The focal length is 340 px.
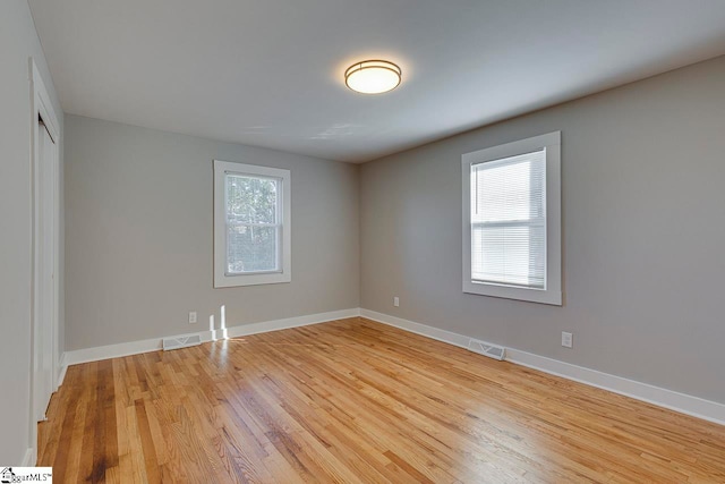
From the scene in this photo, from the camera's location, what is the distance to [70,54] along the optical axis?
2.34 meters

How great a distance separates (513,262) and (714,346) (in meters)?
1.54

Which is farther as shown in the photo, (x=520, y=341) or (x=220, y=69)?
(x=520, y=341)

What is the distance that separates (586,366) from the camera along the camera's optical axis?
2.99 m

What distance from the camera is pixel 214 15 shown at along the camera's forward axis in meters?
1.93

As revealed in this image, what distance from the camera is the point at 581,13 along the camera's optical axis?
191 centimetres

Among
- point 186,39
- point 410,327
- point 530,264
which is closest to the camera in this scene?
point 186,39

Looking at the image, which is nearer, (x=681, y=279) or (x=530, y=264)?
(x=681, y=279)

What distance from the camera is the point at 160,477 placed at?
1.77 m

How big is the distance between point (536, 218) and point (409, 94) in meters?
1.70

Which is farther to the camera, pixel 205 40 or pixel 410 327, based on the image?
pixel 410 327

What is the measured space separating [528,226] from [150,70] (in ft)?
11.6

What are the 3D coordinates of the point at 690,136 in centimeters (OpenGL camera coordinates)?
(236, 76, -246)

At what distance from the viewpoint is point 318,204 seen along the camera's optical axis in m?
5.20

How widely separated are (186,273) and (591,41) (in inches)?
172

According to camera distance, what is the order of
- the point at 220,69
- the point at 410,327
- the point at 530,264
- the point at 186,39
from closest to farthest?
the point at 186,39, the point at 220,69, the point at 530,264, the point at 410,327

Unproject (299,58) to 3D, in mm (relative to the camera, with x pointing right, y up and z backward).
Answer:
(-438, 1279, -2383)

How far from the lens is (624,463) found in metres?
1.90

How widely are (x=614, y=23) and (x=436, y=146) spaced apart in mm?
2439

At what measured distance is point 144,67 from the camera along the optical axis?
2.51 metres

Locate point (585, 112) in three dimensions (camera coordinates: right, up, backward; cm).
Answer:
(195, 113, -300)

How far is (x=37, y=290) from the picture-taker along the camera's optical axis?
6.48 feet

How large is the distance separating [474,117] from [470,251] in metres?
1.45
